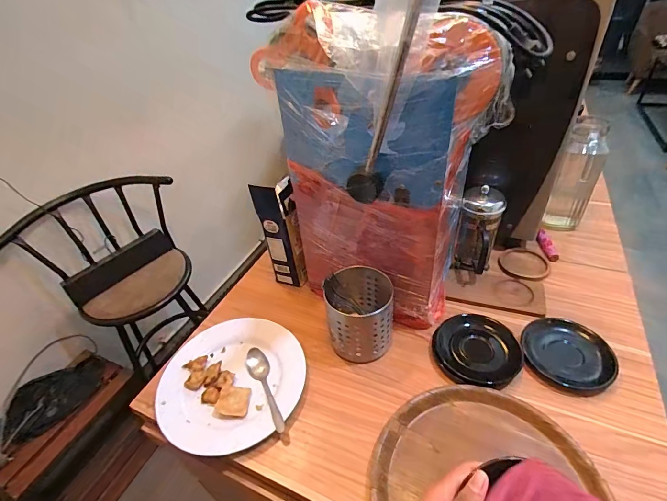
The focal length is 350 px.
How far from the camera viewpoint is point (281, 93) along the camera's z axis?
524mm

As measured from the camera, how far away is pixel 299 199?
0.64m

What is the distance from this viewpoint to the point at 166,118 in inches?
57.54

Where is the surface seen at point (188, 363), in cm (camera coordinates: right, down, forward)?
(-26.3, 20.6, 64.1)

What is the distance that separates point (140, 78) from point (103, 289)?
74.8 cm

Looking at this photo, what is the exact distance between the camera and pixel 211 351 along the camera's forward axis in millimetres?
679

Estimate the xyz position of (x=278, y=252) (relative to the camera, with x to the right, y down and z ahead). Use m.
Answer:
(-0.120, 0.005, 0.763)

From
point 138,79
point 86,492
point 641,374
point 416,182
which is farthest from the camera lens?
point 86,492

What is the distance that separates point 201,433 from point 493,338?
503mm

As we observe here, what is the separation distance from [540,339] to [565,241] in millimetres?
369

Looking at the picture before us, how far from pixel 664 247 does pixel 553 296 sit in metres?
2.14

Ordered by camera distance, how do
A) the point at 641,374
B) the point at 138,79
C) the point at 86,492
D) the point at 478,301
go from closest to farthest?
the point at 641,374 < the point at 478,301 < the point at 138,79 < the point at 86,492

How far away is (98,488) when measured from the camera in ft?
4.89

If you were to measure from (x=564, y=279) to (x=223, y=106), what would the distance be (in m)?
1.54

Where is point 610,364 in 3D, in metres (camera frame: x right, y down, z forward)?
(0.448, 0.184, 0.570)

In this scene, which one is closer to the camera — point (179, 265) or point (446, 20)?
point (446, 20)

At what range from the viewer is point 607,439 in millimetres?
508

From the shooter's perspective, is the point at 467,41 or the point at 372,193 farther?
the point at 372,193

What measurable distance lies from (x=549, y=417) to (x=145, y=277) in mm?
1309

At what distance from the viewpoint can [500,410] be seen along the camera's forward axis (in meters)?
0.53

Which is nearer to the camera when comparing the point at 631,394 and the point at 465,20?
the point at 465,20

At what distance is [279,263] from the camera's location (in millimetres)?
761

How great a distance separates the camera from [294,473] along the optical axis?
0.53 m
